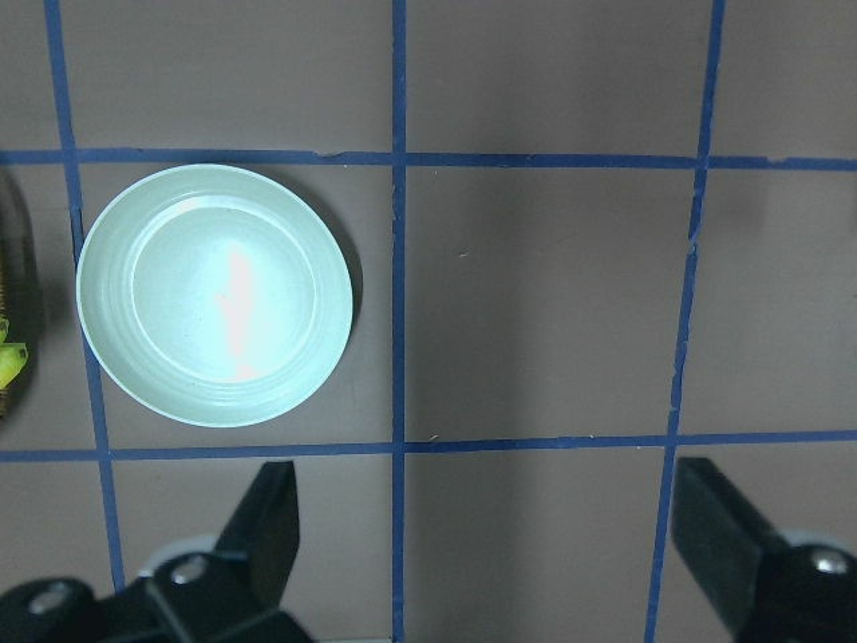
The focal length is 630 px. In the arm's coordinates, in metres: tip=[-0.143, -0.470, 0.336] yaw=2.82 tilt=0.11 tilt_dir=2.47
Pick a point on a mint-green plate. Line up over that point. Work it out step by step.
Mint-green plate: pixel (216, 292)
Where the gripper would land: (419, 264)
Gap right in the picture ≈ -0.155 m
Gap up in the picture ≈ -0.015 m
Picture right, in the arm's axes = (cos(yaw), sin(yaw)) = (cos(2.82), sin(2.82)) = (-0.949, 0.316)
Picture up, in the arm's axes = (-sin(yaw), cos(yaw)) = (-0.316, -0.949)
Move = gap right × picture right + gap up × picture up = -0.155 × (-0.949, 0.316) + (-0.015) × (-0.316, -0.949) = (0.152, -0.035) m
Goal = tip + move = (-0.143, -0.470) + (0.152, -0.035) = (0.009, -0.505) m
Distance to move = √(0.152² + (-0.035)²) = 0.156 m
Lined up before moving (within 0.02 m)? 0.156 ≥ 0.02, so no
